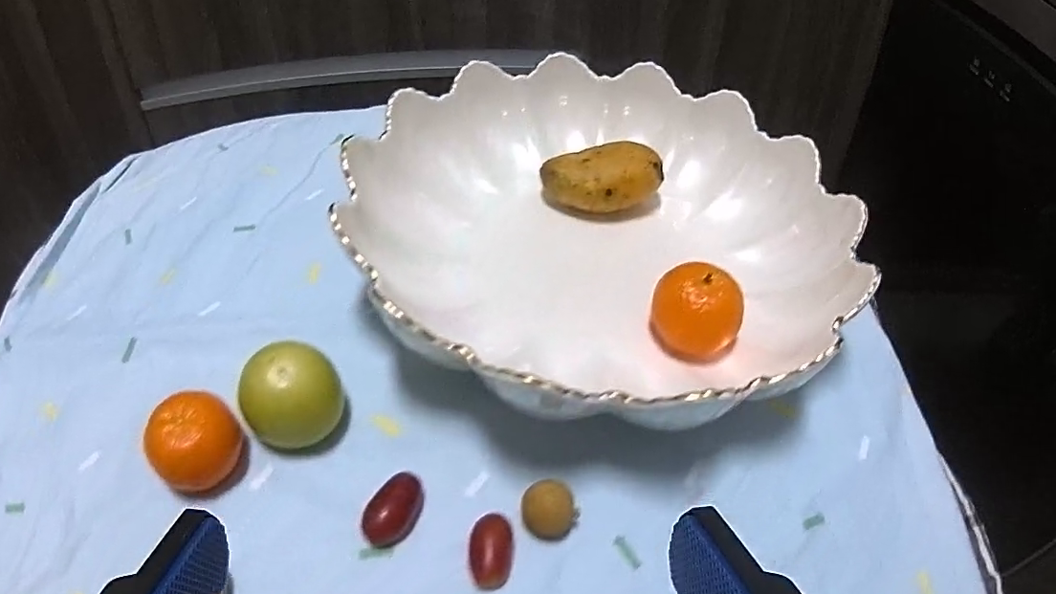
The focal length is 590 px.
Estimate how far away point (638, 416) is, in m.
0.214
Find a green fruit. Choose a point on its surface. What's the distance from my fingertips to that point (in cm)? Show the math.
Where the fingertips would meet: at (452, 510), depth ≈ 12.9 cm
Green fruit: at (287, 389), depth ≈ 23.8 cm
Forward = object depth - fingertip depth = 23.8 - 12.9 = 10.9 cm
Right of the fingertips ≈ -6.8 cm
Down from the fingertips ≈ -1.9 cm
Distance = √(forward² + right² + down²) = √(10.9² + (-6.8)² + (-1.9)²) = 13.0 cm
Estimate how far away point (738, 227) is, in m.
0.327
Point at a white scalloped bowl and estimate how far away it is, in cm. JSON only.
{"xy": [489, 281], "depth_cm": 31.7}
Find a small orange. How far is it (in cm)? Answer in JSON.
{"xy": [696, 303], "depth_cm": 25.7}
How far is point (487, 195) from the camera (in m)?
0.362
